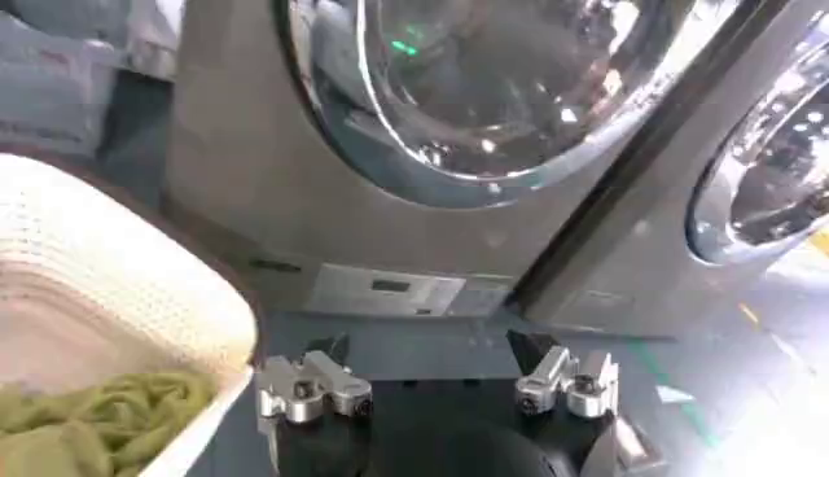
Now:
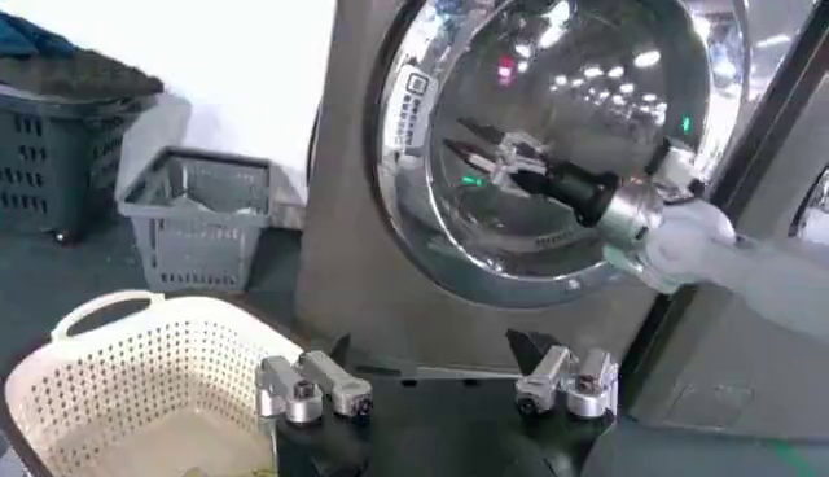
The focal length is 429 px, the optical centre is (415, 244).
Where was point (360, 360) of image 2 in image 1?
[253, 254]
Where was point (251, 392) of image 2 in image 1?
[104, 287]
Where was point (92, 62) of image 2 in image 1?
out of view
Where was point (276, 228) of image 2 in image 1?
[142, 76]
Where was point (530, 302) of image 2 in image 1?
[456, 202]
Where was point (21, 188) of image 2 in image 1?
out of view
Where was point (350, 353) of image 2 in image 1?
[240, 244]
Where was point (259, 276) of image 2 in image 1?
[120, 139]
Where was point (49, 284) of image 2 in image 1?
out of view
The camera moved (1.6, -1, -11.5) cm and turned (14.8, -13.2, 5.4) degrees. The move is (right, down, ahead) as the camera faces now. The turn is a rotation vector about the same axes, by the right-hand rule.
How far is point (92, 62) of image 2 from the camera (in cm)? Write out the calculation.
Same point in image 1: out of view, so can't triangulate
Estimated depth ~ 96.1 cm
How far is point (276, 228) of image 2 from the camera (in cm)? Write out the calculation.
Same point in image 1: (142, 76)
Lens distortion: small
With the camera's turn undone = (142, 76) rotated by (-14.8, 13.2, -5.4) degrees = (268, 223)
Shift in x = 268 - 276 = -8 px, too small to triangulate
Estimated depth ~ 127.9 cm
